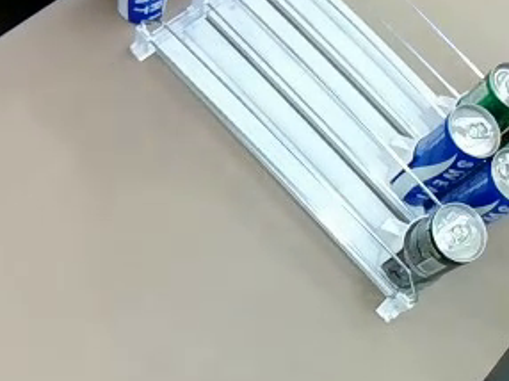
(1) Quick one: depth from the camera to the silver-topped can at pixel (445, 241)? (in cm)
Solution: 52.1 cm
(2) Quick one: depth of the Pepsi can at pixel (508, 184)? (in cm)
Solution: 53.1 cm
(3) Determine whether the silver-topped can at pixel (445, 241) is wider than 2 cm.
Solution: Yes
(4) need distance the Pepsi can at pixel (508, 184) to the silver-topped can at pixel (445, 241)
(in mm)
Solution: 78 mm
